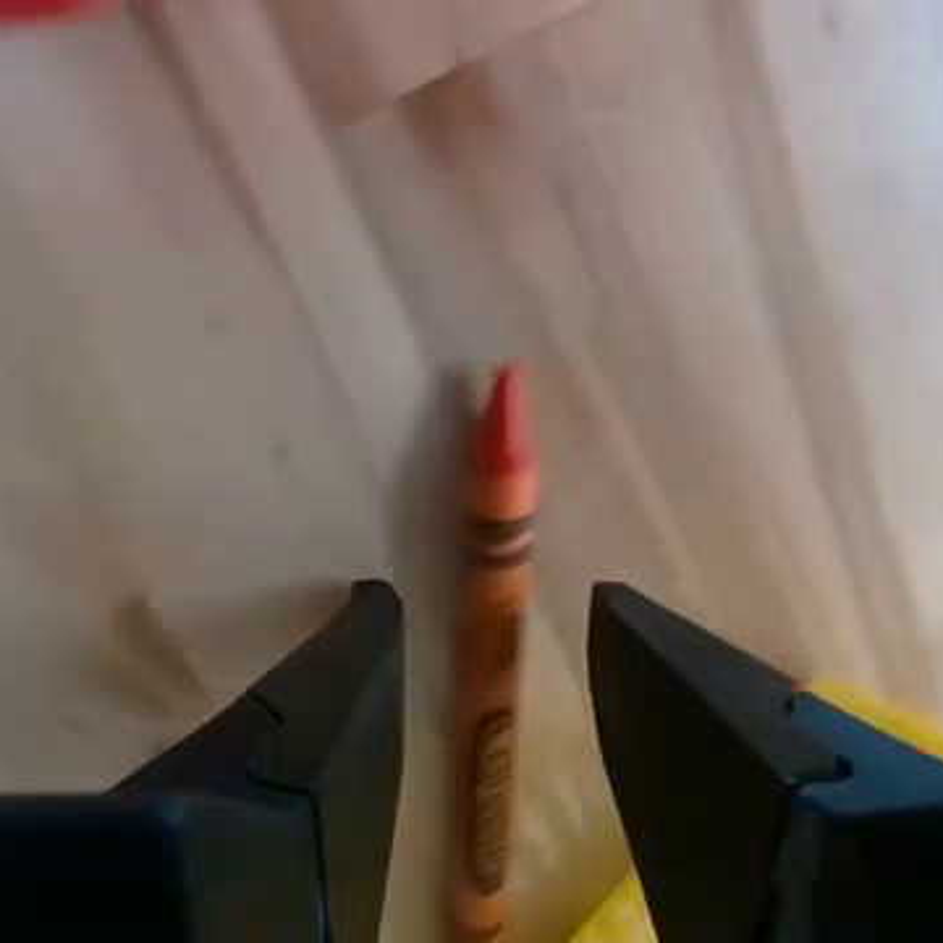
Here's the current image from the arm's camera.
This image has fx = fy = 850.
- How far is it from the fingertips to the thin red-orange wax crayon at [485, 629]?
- The thin red-orange wax crayon at [485, 629] is located 0.2 inches from the end effector's fingertips.
